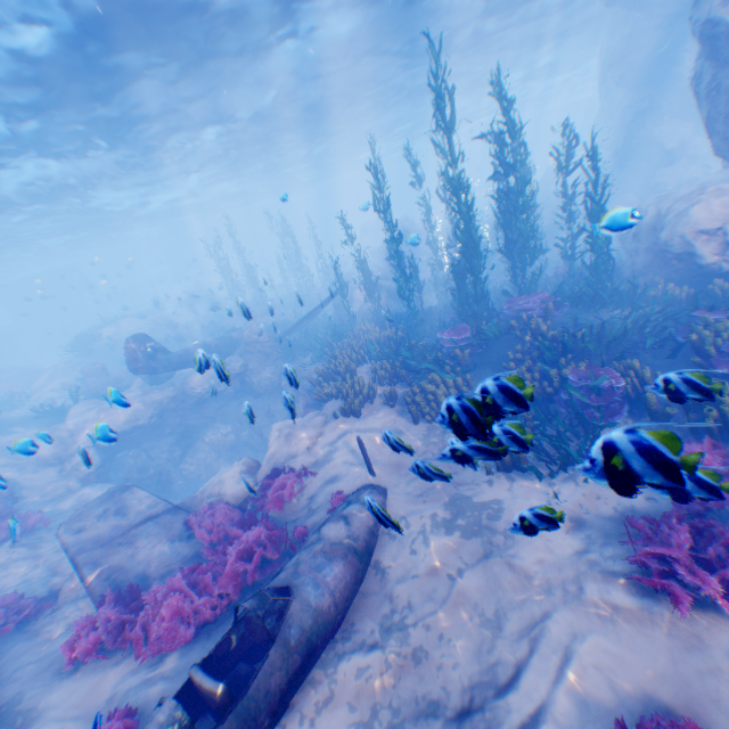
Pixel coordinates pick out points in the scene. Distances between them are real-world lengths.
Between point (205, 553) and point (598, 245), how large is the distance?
12.7m

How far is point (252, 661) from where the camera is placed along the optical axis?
16.7 feet

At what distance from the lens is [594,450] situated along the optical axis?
256 cm

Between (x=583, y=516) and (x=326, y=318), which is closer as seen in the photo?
(x=583, y=516)

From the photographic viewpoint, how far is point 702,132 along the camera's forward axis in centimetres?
2373

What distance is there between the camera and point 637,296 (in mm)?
10234

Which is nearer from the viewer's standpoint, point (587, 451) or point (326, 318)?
point (587, 451)

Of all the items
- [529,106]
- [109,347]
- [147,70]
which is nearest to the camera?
[147,70]

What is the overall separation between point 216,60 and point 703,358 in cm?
1931

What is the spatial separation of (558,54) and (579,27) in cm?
489

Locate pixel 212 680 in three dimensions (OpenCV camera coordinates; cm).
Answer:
(-169, 350, 404)

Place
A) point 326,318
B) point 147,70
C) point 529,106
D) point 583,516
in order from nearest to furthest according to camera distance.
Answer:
point 583,516, point 147,70, point 326,318, point 529,106

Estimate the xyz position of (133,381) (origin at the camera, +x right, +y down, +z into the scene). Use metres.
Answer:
(-14.29, 1.02, 22.58)

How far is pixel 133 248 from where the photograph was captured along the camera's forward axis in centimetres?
6706

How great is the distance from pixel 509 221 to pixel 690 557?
962 cm

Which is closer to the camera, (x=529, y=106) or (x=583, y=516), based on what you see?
(x=583, y=516)

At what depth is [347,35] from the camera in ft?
52.6

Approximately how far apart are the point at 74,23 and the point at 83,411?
1557cm

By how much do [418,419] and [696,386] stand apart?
6.43m

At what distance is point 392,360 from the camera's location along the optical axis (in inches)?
446

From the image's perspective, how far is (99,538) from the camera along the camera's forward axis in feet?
25.7

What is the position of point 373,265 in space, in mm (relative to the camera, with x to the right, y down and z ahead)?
(809, -9334, 34531)

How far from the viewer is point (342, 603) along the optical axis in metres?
5.48
